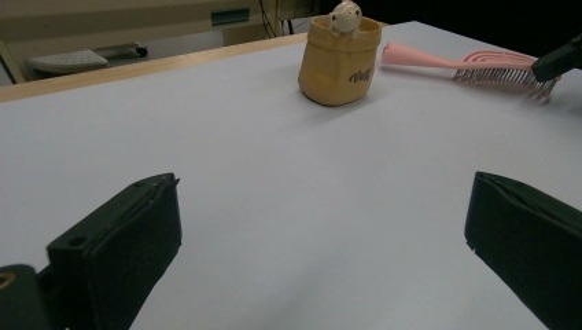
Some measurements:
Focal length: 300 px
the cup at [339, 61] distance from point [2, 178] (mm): 291
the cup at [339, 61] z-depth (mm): 295
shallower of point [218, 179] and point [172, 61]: point [218, 179]
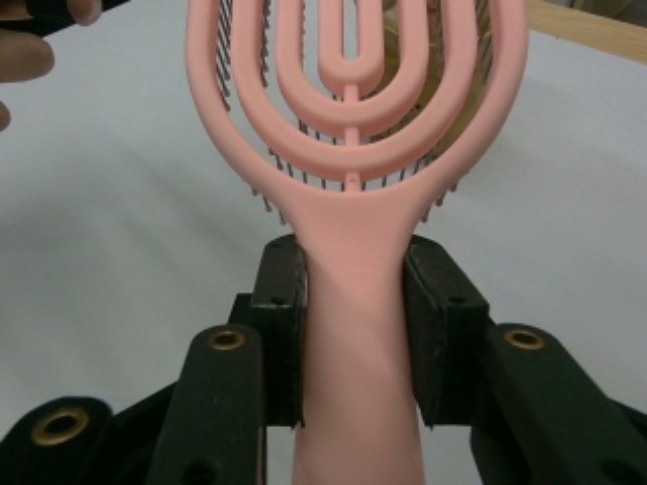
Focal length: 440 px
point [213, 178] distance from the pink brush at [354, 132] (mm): 214
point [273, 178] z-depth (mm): 96
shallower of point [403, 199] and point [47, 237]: point [403, 199]
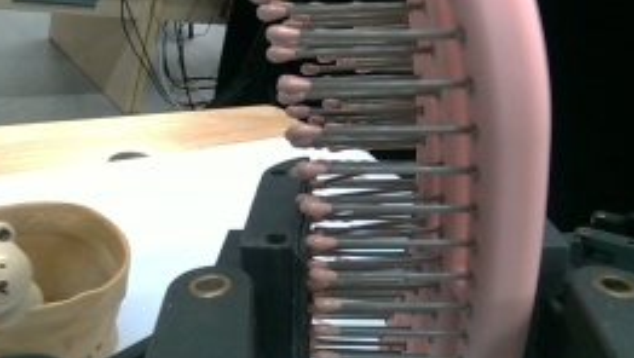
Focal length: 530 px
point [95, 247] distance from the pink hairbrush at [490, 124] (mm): 234
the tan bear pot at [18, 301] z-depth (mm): 191
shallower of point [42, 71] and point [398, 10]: point [398, 10]
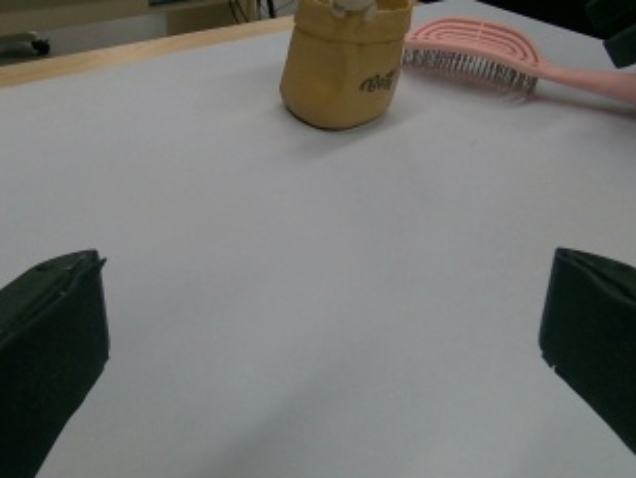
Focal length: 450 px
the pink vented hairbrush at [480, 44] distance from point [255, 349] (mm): 349
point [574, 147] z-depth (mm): 345
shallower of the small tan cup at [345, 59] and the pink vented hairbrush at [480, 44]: small tan cup
